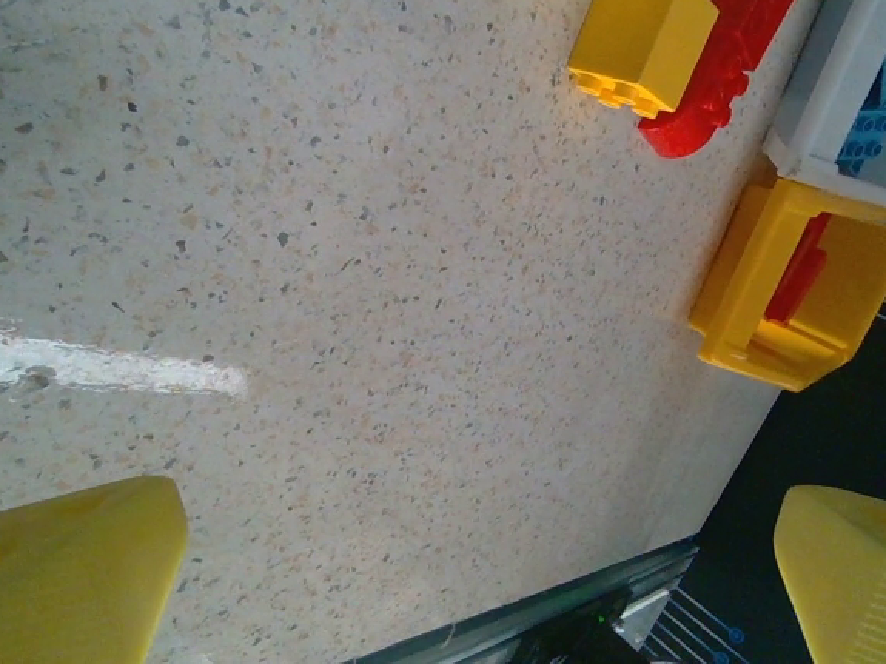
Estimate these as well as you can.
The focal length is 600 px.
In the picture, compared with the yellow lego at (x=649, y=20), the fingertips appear lower.
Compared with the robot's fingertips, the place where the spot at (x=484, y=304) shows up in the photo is higher.
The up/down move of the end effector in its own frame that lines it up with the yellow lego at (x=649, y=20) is 2.5 in up.
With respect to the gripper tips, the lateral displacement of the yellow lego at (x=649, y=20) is 2.2 in right.
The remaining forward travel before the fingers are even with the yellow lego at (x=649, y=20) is 6.0 in.
